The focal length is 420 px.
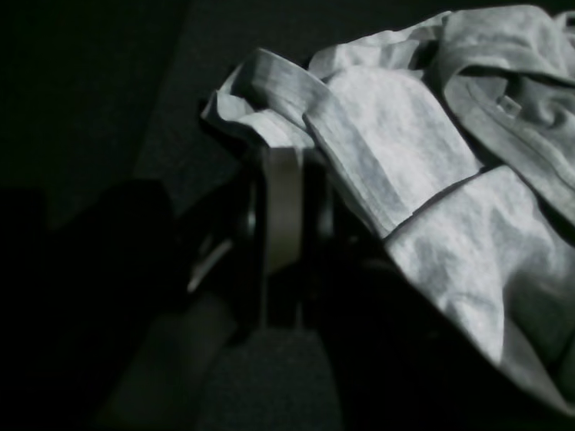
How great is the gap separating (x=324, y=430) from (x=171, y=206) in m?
0.137

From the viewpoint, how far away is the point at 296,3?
0.282m

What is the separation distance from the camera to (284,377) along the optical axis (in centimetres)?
21.1

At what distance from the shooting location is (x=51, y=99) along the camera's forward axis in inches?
8.29

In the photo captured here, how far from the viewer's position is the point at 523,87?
0.245 metres

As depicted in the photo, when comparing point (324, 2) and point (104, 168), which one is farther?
point (324, 2)

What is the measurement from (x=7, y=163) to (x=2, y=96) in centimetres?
3.6

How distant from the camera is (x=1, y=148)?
196 mm

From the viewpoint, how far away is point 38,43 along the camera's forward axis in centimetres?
21.6

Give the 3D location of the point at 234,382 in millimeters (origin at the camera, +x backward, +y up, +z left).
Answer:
(-203, -81, 26)

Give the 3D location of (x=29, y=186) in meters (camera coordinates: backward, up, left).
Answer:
(-0.195, 0.014, 0.123)

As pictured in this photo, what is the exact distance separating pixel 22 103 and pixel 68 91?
0.074 ft

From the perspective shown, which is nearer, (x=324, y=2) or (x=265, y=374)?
(x=265, y=374)

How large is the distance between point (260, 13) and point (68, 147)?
0.149 metres

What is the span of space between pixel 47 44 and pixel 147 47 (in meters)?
0.051

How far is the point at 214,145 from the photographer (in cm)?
23.3

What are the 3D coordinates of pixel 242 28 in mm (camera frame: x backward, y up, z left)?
(-261, 118, 28)

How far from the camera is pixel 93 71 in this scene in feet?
0.727

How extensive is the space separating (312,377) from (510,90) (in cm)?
19.8

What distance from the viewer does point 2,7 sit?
0.703 ft

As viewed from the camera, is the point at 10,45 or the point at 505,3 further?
the point at 505,3
